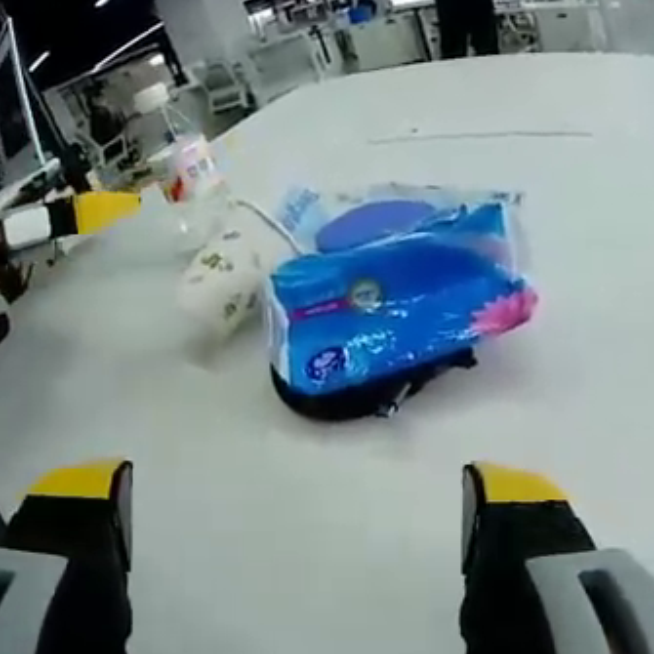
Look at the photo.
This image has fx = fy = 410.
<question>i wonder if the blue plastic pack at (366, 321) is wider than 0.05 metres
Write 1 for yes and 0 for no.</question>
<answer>1</answer>
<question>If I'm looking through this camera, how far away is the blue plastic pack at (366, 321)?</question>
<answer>0.207 metres.</answer>
